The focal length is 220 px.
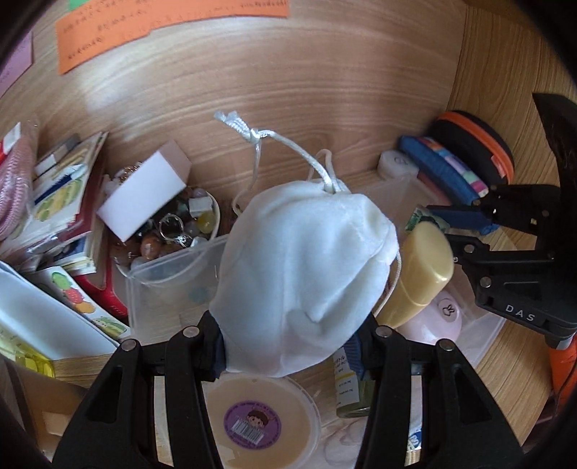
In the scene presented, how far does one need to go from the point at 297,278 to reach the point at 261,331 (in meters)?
0.024

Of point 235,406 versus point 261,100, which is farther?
point 261,100

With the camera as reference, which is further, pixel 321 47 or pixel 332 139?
pixel 332 139

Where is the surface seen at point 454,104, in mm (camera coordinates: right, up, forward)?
(294, 228, 260)

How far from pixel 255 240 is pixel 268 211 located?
10mm

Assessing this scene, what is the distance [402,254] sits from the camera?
0.107 m

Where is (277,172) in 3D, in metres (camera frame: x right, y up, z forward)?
(-0.014, 0.071, 0.255)

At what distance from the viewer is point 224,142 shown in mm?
200

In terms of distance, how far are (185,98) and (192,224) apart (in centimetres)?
11.2

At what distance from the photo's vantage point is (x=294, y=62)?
6.52 inches

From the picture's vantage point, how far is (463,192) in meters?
0.218

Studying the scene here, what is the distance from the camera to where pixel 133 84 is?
117 mm

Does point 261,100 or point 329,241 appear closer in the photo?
point 329,241

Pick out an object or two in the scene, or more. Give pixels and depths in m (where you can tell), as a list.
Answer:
- white box [144,194]: 0.127 m
- white drawstring pouch [307,267]: 0.069 m
- purple sticker [260,414]: 0.081 m
- clear plastic bin [162,267]

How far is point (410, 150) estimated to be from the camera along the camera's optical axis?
28.0 centimetres

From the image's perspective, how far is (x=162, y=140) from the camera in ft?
0.552

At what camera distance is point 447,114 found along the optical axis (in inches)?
9.70
